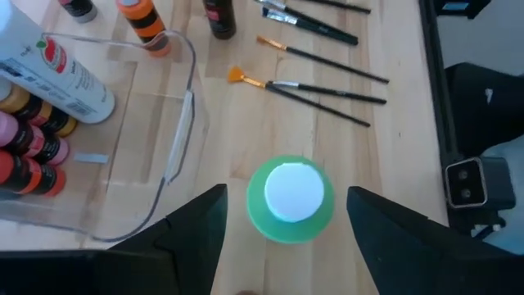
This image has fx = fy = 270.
- Suppose the camera faces due south. Is the white bottle seen at 38,65 on the west or east side of the smooth white cap seen at 293,189?
= east
- Pulled directly away from the camera, would the white bottle seen at 38,65 lead the way ahead of the smooth white cap seen at 293,189?
= yes
- Pulled directly away from the camera, would the white bottle seen at 38,65 lead the way ahead of the smooth white cap seen at 293,189?
= yes
- To help someone find the smooth white cap seen at 293,189, should I tell them to look right of the white bottle seen at 38,65 in the image?
= yes
